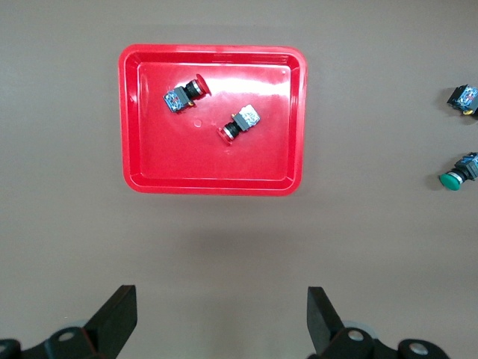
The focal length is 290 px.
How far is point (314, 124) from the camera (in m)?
0.545
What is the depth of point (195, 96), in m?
0.516
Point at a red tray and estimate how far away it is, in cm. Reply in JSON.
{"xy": [212, 164], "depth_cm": 55.9}
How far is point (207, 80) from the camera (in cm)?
53.2
